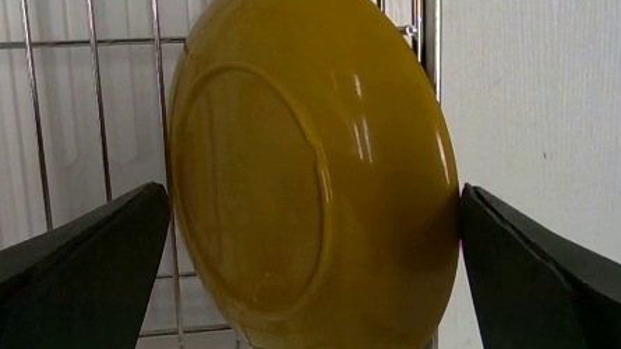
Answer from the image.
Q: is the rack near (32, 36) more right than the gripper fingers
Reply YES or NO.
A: NO
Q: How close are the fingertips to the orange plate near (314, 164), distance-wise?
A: 1.0 centimetres
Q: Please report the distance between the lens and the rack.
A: 25.8 centimetres
